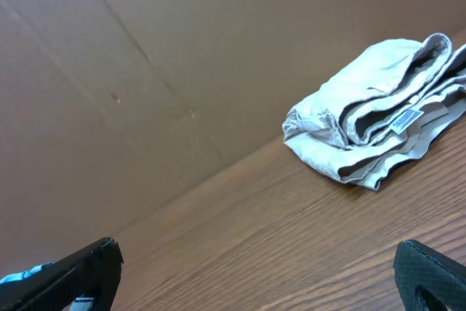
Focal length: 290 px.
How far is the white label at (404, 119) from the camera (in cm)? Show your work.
Real span ~ 3.7 cm
Edge pixels: (392, 130), (417, 110)
Span in pixels = sqrt((417 - 392)**2 + (130 - 110)**2) = 32 px
Depth = focal length * real span / span in pixels = 290 * 3.7 / 32 = 33.5 cm
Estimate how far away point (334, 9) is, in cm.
56.0
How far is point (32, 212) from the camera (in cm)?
66.6
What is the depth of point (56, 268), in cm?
7.0
